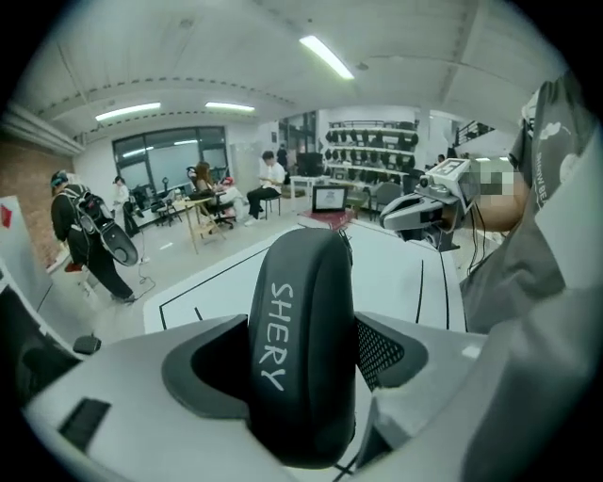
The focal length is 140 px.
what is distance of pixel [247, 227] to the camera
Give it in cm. ~248.4 centimeters
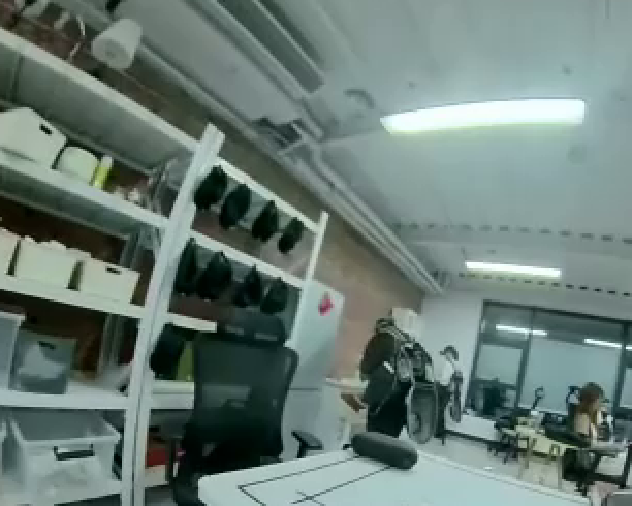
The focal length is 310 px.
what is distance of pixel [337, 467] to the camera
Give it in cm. ~52.1 centimeters
